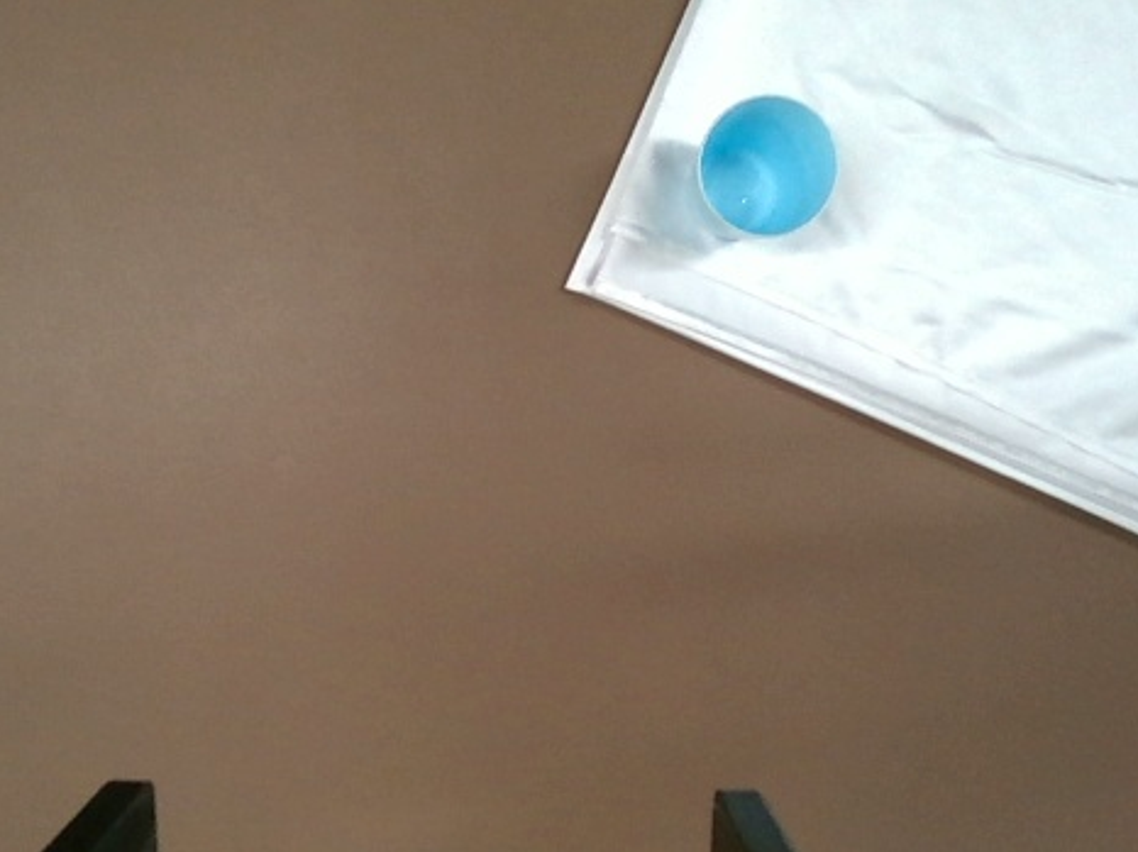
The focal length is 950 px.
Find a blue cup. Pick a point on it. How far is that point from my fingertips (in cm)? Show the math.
Where the fingertips would meet: at (436, 834), depth ≈ 16.4 cm
Blue cup: at (768, 155), depth ≈ 56.6 cm
Ahead = object depth - fingertip depth = 56.6 - 16.4 = 40.2 cm
Right of the fingertips ≈ 17.4 cm
Down from the fingertips ≈ -25.6 cm
Straight-line distance = sqrt(ahead^2 + right^2 + down^2) = sqrt(40.2^2 + 17.4^2 + (-25.6)^2) = 50.7 cm
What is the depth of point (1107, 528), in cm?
61.6
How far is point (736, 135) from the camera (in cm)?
56.3
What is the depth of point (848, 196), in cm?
59.1
